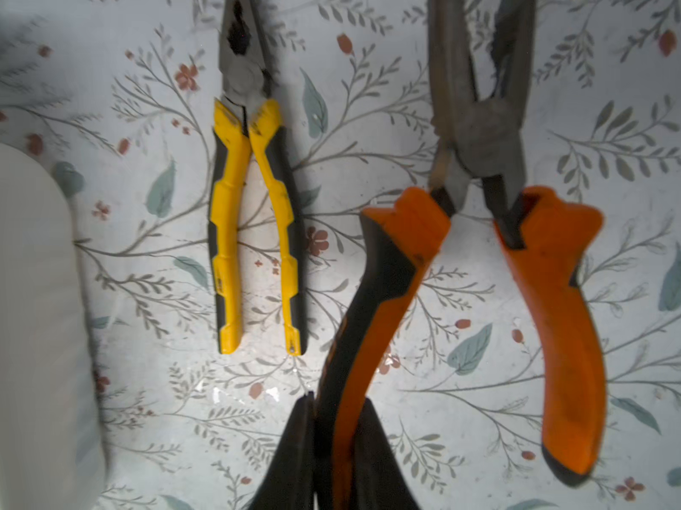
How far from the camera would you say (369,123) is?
0.493 ft

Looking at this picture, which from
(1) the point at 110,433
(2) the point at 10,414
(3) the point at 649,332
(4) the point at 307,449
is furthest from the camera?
(1) the point at 110,433

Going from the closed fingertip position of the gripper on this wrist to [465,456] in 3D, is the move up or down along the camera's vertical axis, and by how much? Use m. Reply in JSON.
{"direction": "down", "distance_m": 0.065}

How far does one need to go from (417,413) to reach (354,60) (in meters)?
0.189

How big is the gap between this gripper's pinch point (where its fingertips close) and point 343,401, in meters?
0.029

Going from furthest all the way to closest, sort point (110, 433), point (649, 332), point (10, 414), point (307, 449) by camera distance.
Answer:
1. point (110, 433)
2. point (649, 332)
3. point (10, 414)
4. point (307, 449)

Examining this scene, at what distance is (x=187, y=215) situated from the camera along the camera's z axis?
16.2 cm

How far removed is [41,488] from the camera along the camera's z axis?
141mm

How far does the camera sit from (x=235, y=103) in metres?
0.137

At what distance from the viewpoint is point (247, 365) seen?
17.4 cm

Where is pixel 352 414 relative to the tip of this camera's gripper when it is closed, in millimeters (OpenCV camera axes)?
(3, -12, -24)

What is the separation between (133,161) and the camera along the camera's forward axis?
0.158 metres

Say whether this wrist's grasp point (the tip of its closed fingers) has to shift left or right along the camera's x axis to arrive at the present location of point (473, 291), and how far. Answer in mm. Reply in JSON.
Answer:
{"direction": "right", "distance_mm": 75}

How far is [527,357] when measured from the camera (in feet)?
0.545

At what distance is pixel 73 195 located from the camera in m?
0.163

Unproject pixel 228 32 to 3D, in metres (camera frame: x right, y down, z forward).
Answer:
(-0.053, -0.097, 0.132)

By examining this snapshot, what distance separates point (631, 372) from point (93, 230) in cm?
31.8

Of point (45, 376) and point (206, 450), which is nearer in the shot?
point (45, 376)

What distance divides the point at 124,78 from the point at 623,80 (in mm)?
257

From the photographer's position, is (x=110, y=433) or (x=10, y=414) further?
(x=110, y=433)

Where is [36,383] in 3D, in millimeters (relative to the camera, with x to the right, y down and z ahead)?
(-149, 59, 139)

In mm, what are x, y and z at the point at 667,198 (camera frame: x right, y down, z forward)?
(169, -27, 149)

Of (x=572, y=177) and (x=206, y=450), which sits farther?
(x=206, y=450)

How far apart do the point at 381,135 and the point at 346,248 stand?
0.059 metres

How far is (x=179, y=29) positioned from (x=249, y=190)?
8.4cm

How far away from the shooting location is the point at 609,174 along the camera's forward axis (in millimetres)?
149
